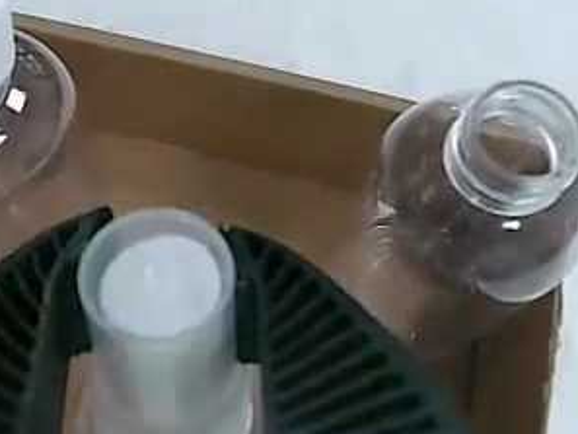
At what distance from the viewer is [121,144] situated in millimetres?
268

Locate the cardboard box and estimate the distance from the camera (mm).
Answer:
(215, 88), 232 mm

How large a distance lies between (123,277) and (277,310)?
23 millimetres

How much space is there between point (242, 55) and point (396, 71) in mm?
50

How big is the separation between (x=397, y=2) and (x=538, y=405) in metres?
0.144

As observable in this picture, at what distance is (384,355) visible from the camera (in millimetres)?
107

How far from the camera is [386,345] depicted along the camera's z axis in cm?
10.9

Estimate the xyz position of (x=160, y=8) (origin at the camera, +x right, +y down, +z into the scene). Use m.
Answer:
(-0.043, -0.070, 0.289)

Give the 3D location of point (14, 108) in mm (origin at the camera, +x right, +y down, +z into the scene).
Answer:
(-52, -20, 160)

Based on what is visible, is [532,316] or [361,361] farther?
[532,316]

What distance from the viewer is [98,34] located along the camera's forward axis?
0.737ft

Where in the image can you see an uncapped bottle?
[485, 193]

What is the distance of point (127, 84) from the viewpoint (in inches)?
9.43

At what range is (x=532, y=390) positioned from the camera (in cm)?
20.8

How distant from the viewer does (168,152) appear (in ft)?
0.880

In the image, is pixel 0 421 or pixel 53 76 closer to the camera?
pixel 0 421

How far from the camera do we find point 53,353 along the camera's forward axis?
0.111 metres
